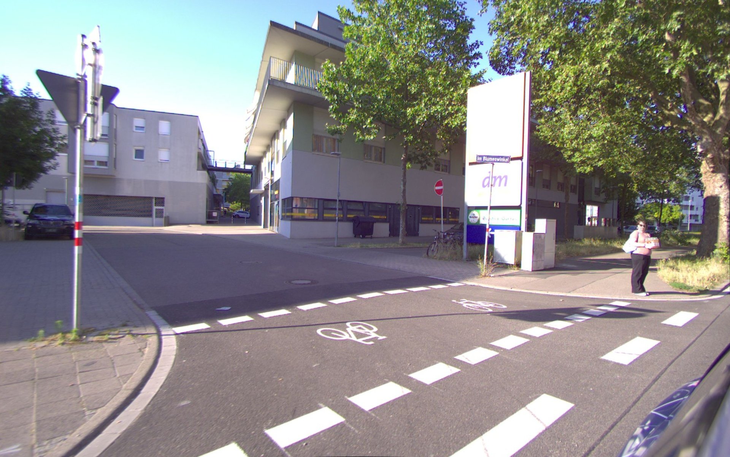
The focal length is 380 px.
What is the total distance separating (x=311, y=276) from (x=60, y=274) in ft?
18.6

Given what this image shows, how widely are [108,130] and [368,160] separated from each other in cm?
2912

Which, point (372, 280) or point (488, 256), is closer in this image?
point (372, 280)

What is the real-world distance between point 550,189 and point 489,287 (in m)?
40.0

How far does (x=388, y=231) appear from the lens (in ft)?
90.3

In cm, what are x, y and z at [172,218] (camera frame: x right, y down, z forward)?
(-2061, -59, 4154)

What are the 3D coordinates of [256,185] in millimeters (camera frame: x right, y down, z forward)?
(-13532, -4872, 49529)

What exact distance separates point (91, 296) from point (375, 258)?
866 cm

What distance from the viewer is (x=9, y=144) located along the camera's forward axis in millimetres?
15992

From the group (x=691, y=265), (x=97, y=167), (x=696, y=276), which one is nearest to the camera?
(x=696, y=276)

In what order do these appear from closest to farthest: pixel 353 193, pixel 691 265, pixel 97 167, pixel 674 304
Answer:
pixel 674 304 → pixel 691 265 → pixel 353 193 → pixel 97 167

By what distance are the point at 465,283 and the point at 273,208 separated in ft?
79.7

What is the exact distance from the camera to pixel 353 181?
25.4 m

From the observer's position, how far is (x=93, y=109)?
4.74 meters

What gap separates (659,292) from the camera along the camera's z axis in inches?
340

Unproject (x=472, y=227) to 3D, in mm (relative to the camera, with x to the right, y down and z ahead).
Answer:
(4028, 133, 13493)

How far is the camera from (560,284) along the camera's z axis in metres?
9.25

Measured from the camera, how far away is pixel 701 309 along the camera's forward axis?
7.00 m

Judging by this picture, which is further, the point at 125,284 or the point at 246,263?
the point at 246,263

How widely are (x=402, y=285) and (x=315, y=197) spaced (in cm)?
1606

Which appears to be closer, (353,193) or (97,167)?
(353,193)

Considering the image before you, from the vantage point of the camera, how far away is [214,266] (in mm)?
10496

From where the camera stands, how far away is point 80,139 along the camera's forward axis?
123 ft
